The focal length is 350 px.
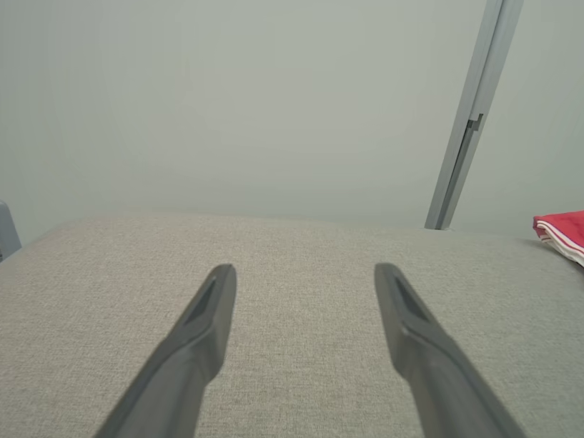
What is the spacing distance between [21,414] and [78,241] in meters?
0.237

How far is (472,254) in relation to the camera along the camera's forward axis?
416 millimetres

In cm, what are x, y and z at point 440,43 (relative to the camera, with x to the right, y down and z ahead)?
(27.9, -33.0, 65.2)

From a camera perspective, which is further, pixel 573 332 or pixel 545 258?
pixel 545 258

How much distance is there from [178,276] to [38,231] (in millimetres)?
670

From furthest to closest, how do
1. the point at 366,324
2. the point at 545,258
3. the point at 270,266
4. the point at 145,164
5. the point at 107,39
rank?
the point at 145,164 → the point at 107,39 → the point at 545,258 → the point at 270,266 → the point at 366,324

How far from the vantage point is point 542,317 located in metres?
0.308

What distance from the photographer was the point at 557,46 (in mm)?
650

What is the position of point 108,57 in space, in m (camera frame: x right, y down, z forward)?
(-0.337, -0.296, 0.663)

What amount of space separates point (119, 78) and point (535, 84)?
0.813 metres

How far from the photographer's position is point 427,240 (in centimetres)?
45.2

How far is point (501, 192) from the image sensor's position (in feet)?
2.561

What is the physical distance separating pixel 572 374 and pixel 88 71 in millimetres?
827

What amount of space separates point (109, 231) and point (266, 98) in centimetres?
39.5

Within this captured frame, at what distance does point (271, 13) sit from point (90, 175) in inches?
19.25

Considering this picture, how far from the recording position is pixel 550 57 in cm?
65.8

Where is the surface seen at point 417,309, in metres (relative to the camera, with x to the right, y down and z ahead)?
(0.030, 0.022, 0.082)

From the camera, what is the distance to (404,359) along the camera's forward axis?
77 mm

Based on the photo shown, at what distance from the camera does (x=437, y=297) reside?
326mm

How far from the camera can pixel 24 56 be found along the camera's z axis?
2.161 ft

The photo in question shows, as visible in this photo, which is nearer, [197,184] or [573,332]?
[573,332]

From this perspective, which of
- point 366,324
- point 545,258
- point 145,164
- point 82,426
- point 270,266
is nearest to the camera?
point 82,426
